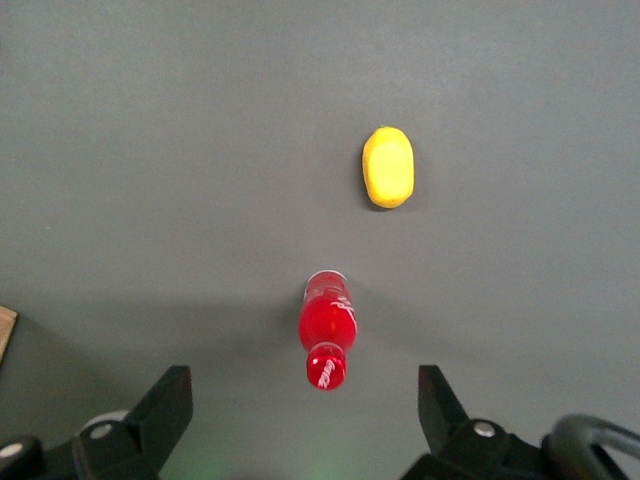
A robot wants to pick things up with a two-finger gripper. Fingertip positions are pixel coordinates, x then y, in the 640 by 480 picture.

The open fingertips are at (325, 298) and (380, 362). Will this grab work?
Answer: No

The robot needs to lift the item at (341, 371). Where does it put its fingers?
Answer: [[293, 353], [358, 351]]

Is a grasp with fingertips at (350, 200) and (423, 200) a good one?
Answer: Yes

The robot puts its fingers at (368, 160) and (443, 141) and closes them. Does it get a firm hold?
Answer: No

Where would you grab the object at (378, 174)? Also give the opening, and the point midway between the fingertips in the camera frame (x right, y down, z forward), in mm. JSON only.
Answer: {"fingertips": [[352, 170], [418, 166]], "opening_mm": 71, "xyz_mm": [65, -77, 413]}

